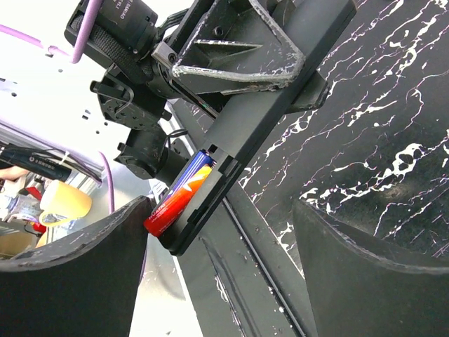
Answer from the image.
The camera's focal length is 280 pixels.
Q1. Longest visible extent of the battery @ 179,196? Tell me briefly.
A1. The object referred to as the battery @ 179,196 is roughly 4.8 cm long.

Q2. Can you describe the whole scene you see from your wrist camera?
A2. Two dark gripper fingers reach in from the bottom of the view toward a long black object with a small blue, red and yellow item at its end. Another robot arm with a black gripper holds the object from above. A dark surface with white veins fills the right side, and a bright area with assorted items is on the left.

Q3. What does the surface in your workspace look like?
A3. Black with white marble-like veins

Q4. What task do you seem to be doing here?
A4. I seem to be working on the open end of a long black object held by another gripper, where a small, brightly coloured, battery-like item sits.

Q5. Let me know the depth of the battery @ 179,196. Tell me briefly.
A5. Along the camera's viewing axis, the battery @ 179,196 is 13.4 cm out.

